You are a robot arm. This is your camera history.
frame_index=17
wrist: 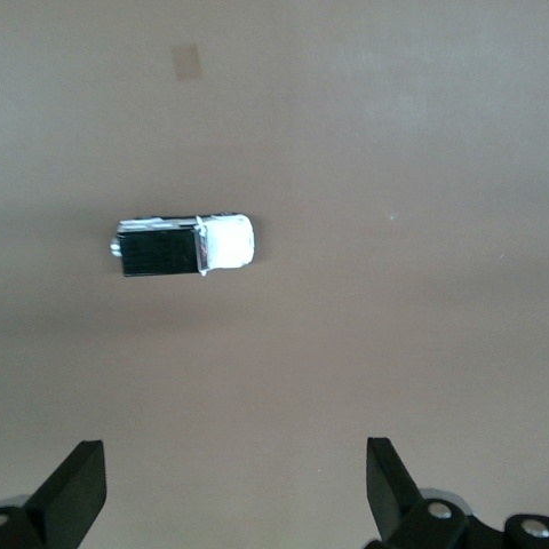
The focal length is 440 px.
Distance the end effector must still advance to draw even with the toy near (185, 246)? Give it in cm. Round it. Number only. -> 25
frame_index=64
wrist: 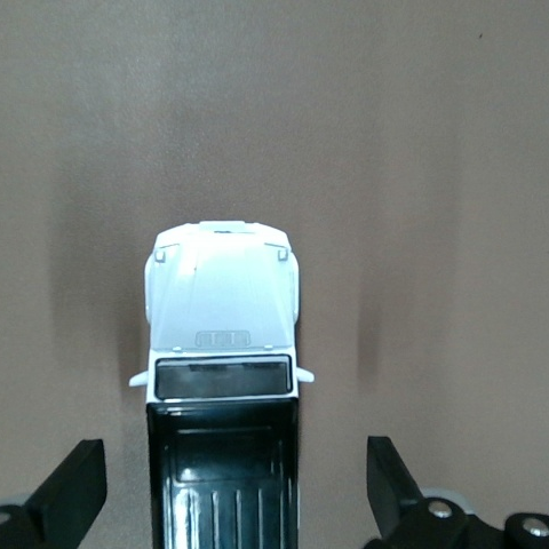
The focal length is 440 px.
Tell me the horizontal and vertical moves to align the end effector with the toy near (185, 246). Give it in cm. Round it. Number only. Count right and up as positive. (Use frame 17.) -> (-6, 7)
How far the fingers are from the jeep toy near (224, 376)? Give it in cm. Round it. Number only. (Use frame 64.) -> 5
